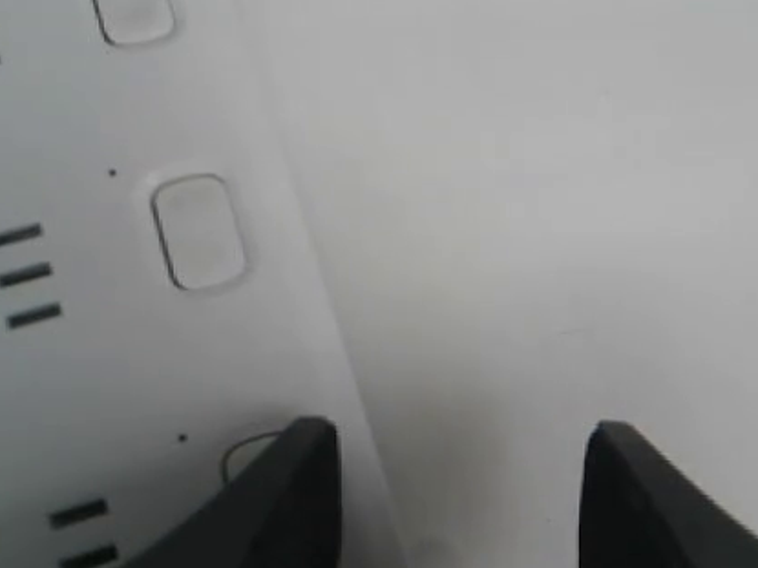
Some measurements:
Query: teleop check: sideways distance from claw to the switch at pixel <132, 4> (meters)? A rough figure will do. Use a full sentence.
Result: The side-to-side move that centers the gripper on the switch at pixel <132, 4> is 0.05 m left.
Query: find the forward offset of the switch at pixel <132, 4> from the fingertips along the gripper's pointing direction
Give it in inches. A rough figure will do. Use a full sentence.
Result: To be level with the switch at pixel <132, 4>, the gripper must still advance 2 in.
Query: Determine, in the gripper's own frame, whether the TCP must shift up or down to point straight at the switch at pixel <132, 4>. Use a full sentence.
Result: In gripper coordinates, pointing straight at the switch at pixel <132, 4> requires the gripper to move up.
